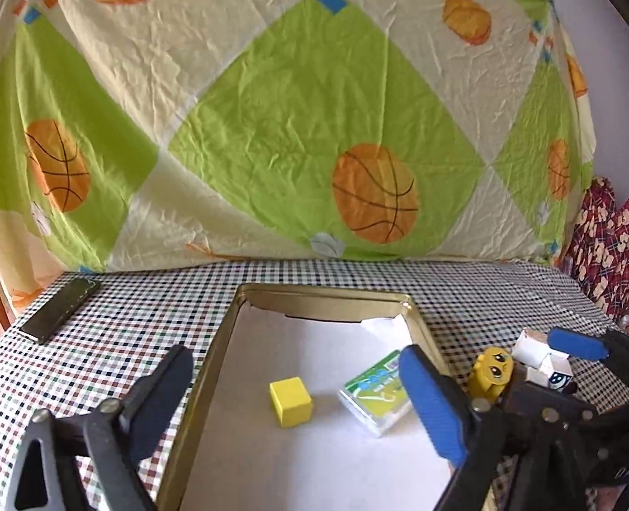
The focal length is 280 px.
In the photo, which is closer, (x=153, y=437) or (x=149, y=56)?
(x=153, y=437)

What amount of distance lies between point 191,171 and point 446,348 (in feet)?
1.34

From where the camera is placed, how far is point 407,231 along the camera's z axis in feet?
1.46

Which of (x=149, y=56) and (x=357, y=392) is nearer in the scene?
(x=357, y=392)

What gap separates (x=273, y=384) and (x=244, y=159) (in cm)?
28.6

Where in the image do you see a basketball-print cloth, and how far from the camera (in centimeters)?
[302, 121], 34.2 centimeters

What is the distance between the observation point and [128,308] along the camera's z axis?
1.001 ft

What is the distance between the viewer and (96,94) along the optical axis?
25.9cm

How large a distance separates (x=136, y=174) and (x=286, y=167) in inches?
8.68

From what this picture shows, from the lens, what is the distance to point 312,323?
311 millimetres

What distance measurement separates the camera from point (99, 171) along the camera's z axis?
0.994 feet

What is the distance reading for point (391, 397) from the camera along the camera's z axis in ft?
0.63

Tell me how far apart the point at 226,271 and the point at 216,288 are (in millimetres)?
48

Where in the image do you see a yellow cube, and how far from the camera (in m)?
(290, 402), 0.180 m

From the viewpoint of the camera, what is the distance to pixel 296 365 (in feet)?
0.81

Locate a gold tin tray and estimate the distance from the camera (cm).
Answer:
(220, 352), 23.1 cm

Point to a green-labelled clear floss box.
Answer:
(374, 395)

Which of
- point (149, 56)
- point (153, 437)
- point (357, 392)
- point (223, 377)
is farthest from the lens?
point (149, 56)

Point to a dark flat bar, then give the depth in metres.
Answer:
(61, 308), 0.265 metres

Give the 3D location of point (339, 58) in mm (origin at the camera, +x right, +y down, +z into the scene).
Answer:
(40, -276, 313)

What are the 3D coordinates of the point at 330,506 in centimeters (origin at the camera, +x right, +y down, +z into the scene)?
(1.5, 16.2, 12.4)

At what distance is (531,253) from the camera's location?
543mm
